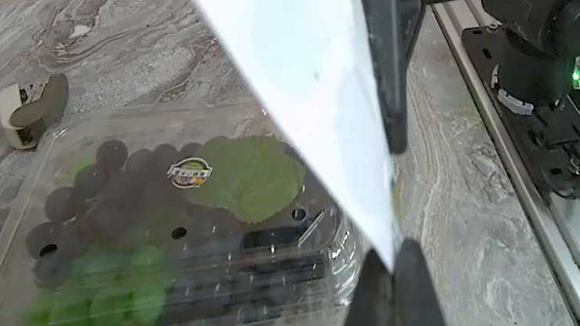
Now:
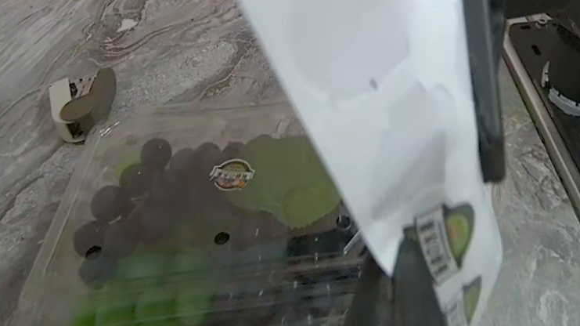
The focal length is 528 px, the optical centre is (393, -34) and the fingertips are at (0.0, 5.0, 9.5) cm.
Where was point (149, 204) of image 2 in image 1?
[104, 205]
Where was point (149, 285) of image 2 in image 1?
[105, 280]
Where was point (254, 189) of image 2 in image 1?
[211, 186]
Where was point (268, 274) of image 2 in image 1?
[223, 266]
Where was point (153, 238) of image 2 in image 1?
[109, 237]
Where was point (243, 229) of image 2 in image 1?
[200, 226]
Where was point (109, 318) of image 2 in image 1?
[63, 314]
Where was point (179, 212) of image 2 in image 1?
[135, 211]
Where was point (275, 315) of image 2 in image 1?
[232, 305]
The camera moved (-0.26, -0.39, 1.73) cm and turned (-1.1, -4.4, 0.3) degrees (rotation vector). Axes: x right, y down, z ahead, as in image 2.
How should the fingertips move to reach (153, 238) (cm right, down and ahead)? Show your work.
In image 1: (109, 237)
Lens distortion: small
Without the rotation = (109, 237) rotated by (1.1, 4.4, -0.3) degrees = (163, 216)
Disparity in y = 216 - 238 = -22 px
Pixels from centre = 216 - (-34) = 250 px
Depth = (focal length * move down - pixels from centre * move ahead) / disparity = (528 * (-0.39) - 250 * 1.73) / (-22) = (-205.92 - 432.5) / (-22) = -638.42 / (-22) = 29.0 cm
Right of the camera ≈ -13.2 cm
Down from the camera ≈ 14.0 cm
Offset = (right, down, depth) - fingertips = (-13.2, 14.0, 29.0) - (0.0, 5.0, 9.5) = (-13.2, 9.0, 19.5) cm
If I closed now, would that point be between the fingertips? no
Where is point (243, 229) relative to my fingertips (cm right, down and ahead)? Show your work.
In image 1: (200, 226)
Lens distortion: small
Without the rotation = (200, 226) rotated by (1.1, 4.4, -0.3) degrees = (248, 208)
Disparity in y = 208 - 229 = -21 px
Pixels from centre = 208 - (-34) = 242 px
Depth = (focal length * move down - pixels from centre * move ahead) / disparity = (528 * (-0.39) - 242 * 1.73) / (-21) = (-205.92 - 418.66) / (-21) = -624.58 / (-21) = 29.7 cm
Right of the camera ≈ -8.5 cm
Down from the camera ≈ 13.9 cm
Offset = (right, down, depth) - fingertips = (-8.5, 13.9, 29.7) - (0.0, 5.0, 9.5) = (-8.5, 8.9, 20.2) cm
If I closed now, would that point be between the fingertips? no
